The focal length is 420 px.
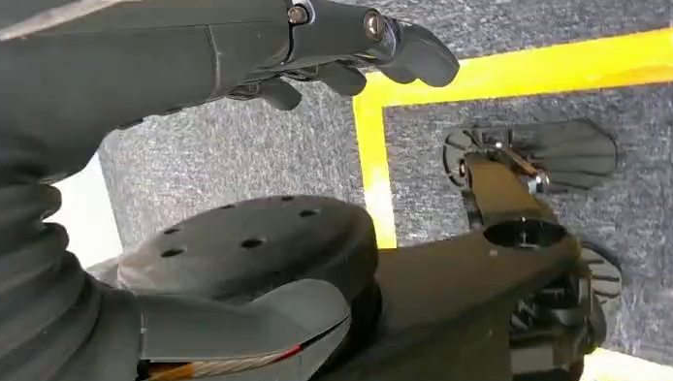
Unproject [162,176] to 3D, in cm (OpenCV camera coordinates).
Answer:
(-56.9, -4.5, 137.5)

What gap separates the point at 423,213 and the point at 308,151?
11.64 inches

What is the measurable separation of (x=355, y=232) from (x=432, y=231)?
0.628 meters

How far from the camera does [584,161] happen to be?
0.564 meters

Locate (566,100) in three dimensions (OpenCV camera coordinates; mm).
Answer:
(322, -126, 565)

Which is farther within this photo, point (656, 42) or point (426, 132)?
point (426, 132)

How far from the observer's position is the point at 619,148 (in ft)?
1.779

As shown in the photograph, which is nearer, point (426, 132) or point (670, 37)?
point (670, 37)

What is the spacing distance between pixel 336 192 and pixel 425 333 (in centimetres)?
73.6

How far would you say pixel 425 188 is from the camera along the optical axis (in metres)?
0.757

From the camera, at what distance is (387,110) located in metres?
0.757

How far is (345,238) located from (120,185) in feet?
5.402

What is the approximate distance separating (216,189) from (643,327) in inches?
39.96

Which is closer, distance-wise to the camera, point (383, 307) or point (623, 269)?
point (383, 307)

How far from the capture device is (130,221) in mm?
1636

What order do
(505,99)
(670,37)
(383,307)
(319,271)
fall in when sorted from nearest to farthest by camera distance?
(319,271), (383,307), (670,37), (505,99)

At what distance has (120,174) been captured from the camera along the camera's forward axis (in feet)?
5.152

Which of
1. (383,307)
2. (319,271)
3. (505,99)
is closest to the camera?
(319,271)

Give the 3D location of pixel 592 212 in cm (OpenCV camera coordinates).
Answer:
(37.3, 3.2, 58.8)

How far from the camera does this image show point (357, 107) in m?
0.796

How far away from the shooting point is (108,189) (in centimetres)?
168.4

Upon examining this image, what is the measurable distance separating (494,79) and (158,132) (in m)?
1.058

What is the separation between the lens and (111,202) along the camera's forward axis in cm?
170.1
